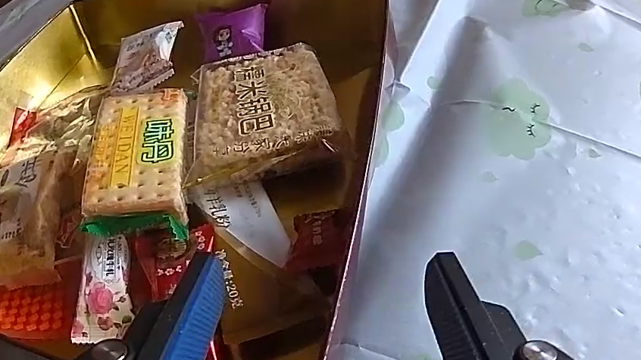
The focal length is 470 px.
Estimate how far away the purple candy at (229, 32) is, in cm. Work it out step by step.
Physical size ≈ 4.6 cm
Endpoints: (202, 38), (265, 26)
Apparent size = √((265 − 202)² + (38 − 26)²) = 64 px
Distance = focal length × physical size / apparent size = 470 × 4.6 / 64 = 33.8 cm
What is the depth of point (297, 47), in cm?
29.1
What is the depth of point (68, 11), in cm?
35.0
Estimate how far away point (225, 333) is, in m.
0.173
